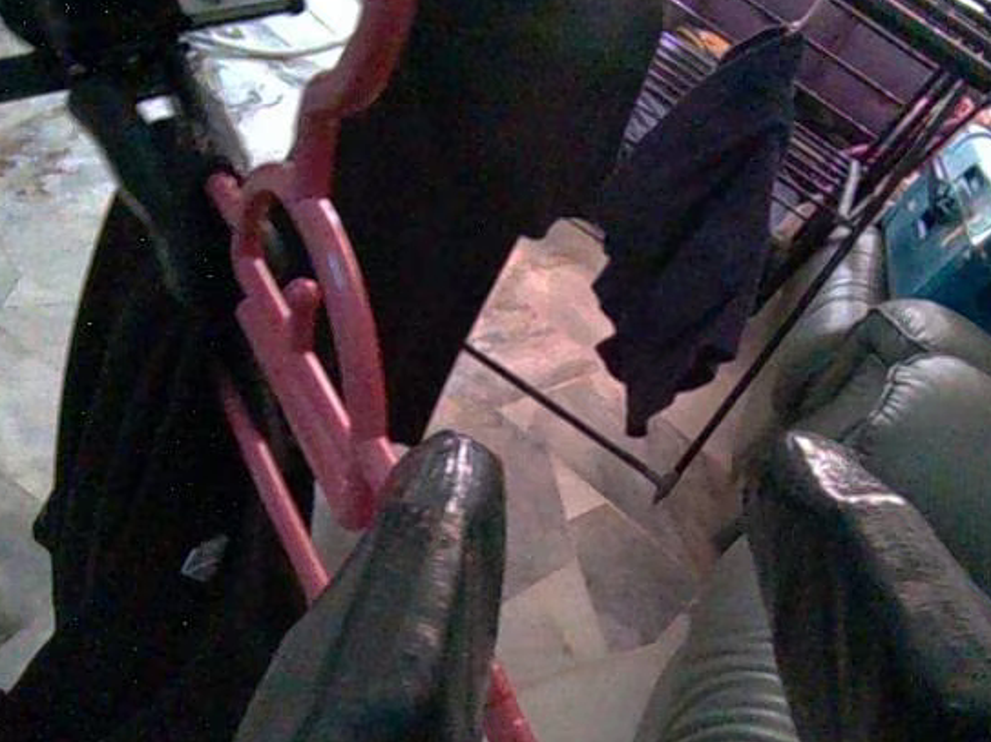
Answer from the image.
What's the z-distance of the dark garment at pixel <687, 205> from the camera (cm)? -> 62.5cm.
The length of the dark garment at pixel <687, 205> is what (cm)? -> 29.6cm.
